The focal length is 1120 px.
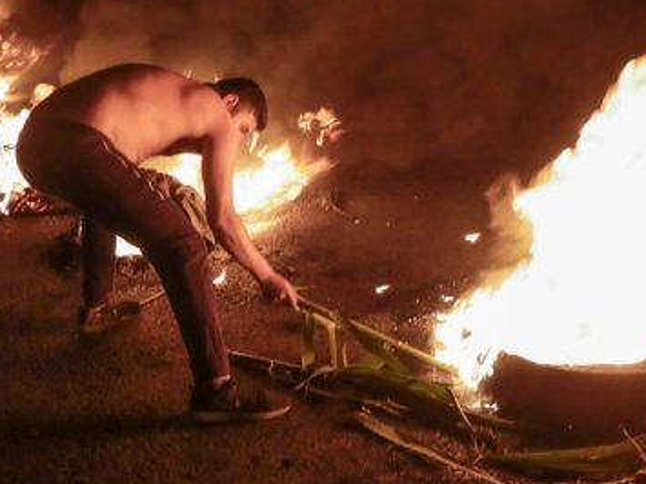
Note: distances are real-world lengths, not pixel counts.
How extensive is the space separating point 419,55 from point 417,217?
2571 mm

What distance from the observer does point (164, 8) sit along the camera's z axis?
1224 centimetres

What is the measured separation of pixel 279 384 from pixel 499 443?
3.83 ft

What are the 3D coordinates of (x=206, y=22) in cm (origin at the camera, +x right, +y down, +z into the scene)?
(-124, -234, 1187)

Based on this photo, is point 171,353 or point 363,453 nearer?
point 363,453

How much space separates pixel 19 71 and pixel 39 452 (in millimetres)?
9667

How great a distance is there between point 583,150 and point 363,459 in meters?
2.28

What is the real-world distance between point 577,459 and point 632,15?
614 cm

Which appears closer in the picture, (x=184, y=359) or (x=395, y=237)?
(x=184, y=359)

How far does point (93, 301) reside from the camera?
6.18 metres

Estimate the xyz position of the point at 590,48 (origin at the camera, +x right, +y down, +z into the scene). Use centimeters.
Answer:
(235, -171, 977)

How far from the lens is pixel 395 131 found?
383 inches

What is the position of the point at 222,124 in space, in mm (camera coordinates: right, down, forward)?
(-469, -551, 5244)

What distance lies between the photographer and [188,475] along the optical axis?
4598 millimetres

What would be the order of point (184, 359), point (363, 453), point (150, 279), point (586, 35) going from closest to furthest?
point (363, 453), point (184, 359), point (150, 279), point (586, 35)

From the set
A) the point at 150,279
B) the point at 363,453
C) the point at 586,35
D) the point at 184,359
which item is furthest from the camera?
the point at 586,35

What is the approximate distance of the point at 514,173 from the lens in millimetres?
8931

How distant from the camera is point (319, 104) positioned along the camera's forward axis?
10271 millimetres

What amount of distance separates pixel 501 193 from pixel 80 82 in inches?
153

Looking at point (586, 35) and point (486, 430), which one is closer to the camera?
point (486, 430)

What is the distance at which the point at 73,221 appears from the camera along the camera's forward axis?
846cm

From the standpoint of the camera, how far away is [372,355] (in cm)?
542

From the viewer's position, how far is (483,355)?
5215 millimetres
